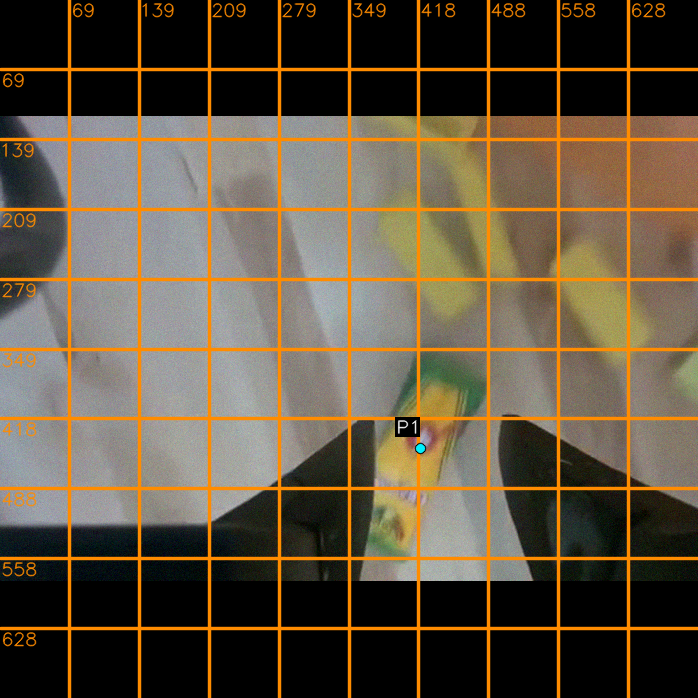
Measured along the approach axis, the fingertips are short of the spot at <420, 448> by 72 millimeters.
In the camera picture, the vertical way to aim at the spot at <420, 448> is down.
